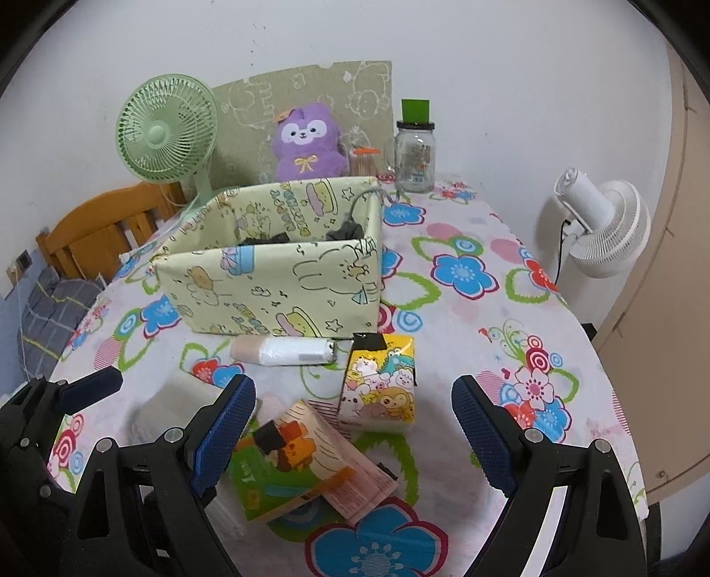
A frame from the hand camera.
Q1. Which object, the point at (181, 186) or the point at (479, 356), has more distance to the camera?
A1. That's the point at (181, 186).

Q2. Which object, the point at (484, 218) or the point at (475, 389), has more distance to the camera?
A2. That's the point at (484, 218).

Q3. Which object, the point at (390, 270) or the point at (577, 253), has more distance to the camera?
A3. That's the point at (577, 253).

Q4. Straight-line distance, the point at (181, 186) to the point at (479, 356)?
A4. Approximately 77.4 cm.

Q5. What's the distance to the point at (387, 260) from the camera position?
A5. 32.3 cm from the camera.

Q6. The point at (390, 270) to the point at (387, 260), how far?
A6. Straight line: 1.9 cm.

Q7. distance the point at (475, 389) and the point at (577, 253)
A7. They're about 67.5 cm apart.

